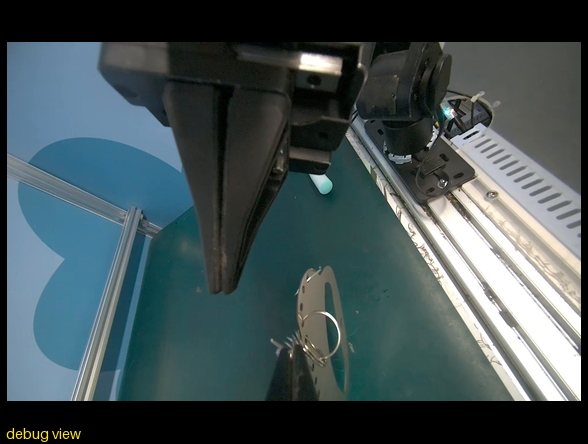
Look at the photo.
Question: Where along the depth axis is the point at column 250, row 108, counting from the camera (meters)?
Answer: 0.071 meters

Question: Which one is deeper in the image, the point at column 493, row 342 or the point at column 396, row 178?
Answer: the point at column 396, row 178

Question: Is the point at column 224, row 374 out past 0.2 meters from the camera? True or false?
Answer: true

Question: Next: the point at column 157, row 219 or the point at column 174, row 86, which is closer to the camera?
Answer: the point at column 174, row 86

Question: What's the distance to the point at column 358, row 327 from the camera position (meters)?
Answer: 0.267 meters

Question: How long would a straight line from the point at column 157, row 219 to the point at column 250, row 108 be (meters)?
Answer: 0.762 meters

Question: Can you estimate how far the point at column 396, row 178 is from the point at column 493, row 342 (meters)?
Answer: 0.218 meters

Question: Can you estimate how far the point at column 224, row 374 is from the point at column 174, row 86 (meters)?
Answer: 0.388 meters

